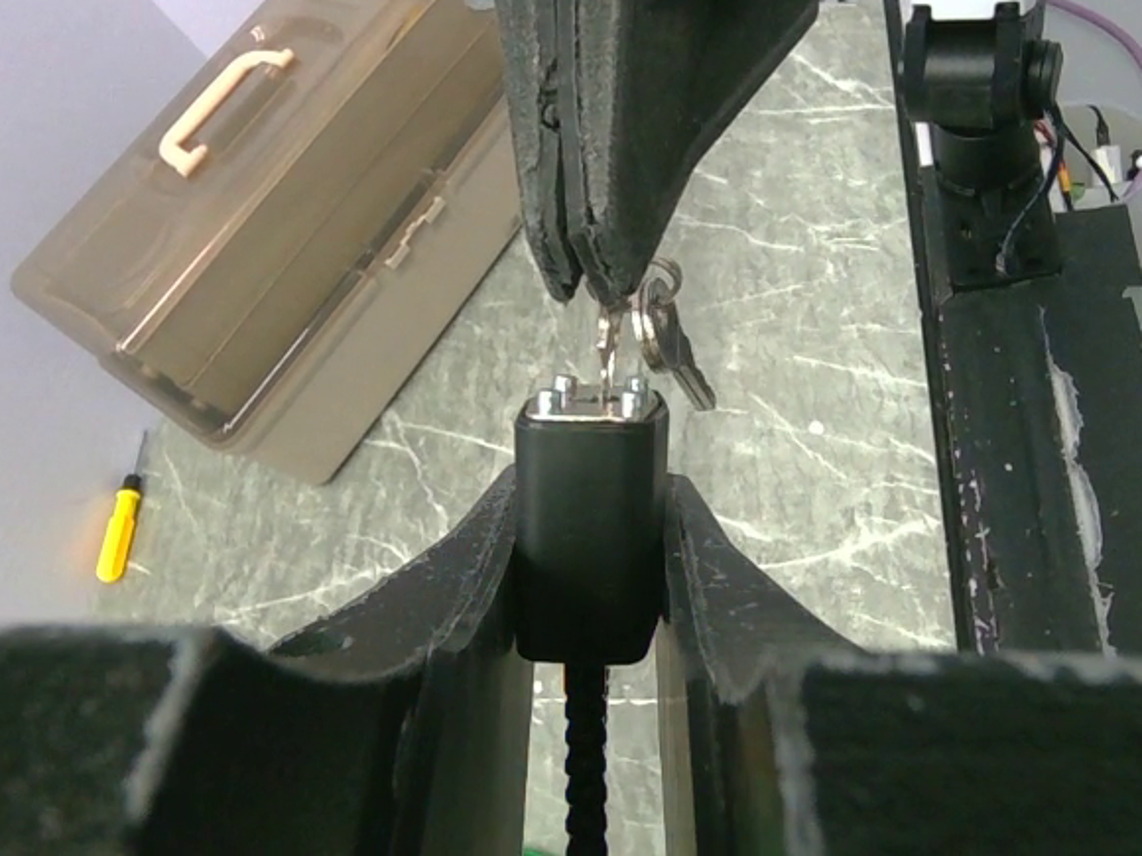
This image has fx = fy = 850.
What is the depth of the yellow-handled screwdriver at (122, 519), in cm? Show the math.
Real span ≈ 14.6 cm
Edge pixels: (107, 583), (144, 434)
Span in the image = √((144 - 107)² + (583 - 434)²) = 154 px
Depth = focal length · real span / span in the image = 850 · 14.6 / 154 = 80.6 cm
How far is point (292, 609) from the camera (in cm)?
64.6
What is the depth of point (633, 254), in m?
0.103
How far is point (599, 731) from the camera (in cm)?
10.6
